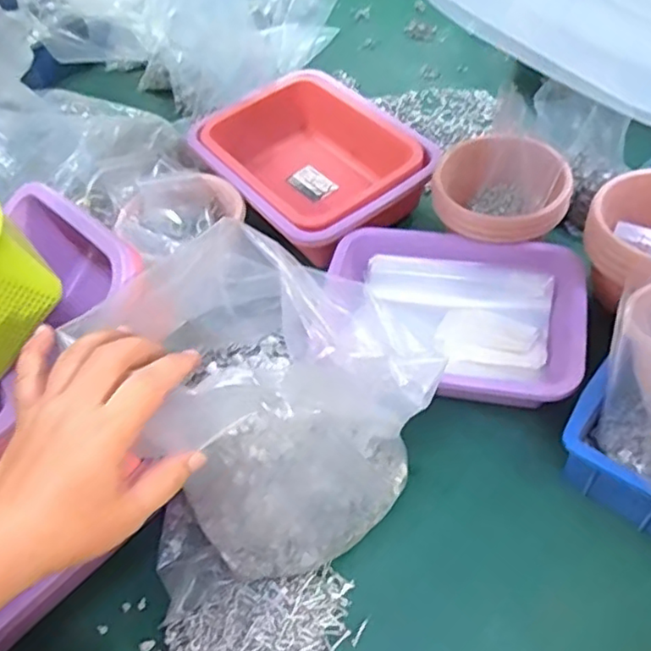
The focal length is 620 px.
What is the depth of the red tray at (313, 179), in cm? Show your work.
Edges: (256, 90), (393, 224)
Physical size ≈ 25.0 cm
Apparent size = √((393 - 256)² + (224 - 90)²) = 192 px
Depth = focal length · physical size / apparent size = 620 · 25.0 / 192 = 80.7 cm
